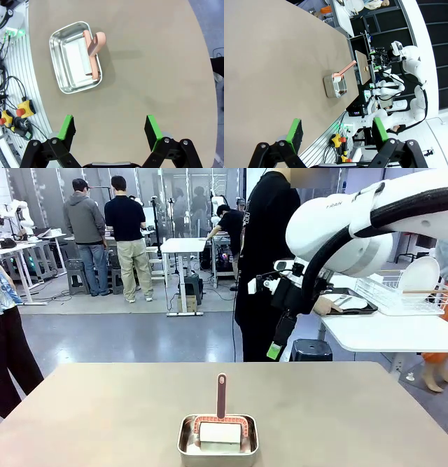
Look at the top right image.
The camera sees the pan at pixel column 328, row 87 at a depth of 0.61 m.
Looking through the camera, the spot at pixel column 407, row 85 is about 4.29 m away.
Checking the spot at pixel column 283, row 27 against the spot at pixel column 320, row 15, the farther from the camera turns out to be the spot at pixel column 320, row 15.
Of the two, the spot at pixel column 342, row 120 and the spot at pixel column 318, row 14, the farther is the spot at pixel column 318, row 14.
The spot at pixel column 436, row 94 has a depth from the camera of 3.74 m.
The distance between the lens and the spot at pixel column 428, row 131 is 3.04 m.
